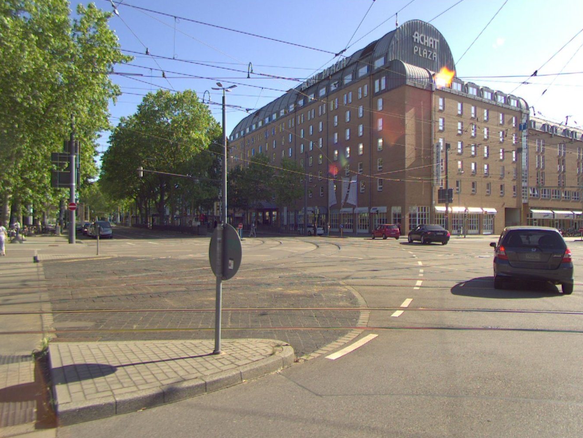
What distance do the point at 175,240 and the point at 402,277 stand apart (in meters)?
21.9

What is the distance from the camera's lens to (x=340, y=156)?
69.6 metres

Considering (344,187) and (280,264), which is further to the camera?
(344,187)

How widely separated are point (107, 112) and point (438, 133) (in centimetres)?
4526

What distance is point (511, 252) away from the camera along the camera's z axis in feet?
33.0

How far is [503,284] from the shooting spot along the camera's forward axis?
11117 mm

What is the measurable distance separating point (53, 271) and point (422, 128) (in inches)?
2159

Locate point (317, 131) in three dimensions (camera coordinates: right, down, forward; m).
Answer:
(4.50, -14.89, 76.12)

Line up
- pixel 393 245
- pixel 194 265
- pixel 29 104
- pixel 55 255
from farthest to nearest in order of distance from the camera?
pixel 29 104 → pixel 393 245 → pixel 55 255 → pixel 194 265

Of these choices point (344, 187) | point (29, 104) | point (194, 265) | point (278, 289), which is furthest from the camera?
point (344, 187)

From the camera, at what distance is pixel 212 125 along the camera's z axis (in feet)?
219

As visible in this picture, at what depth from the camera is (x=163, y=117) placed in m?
56.2

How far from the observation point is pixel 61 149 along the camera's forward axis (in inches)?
1266

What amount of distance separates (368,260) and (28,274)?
461 inches

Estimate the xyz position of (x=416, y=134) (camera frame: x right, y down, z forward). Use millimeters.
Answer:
(17012, -11069, 58875)

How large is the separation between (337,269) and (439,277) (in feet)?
10.6

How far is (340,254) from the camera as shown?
19.9 metres

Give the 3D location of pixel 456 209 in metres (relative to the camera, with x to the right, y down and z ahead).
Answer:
(23.19, -1.34, 61.31)

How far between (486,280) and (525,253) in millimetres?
2050

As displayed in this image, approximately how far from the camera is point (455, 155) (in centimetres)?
6373

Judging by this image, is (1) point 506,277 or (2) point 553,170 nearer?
(1) point 506,277

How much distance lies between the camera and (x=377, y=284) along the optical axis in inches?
417

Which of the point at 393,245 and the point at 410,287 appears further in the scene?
the point at 393,245
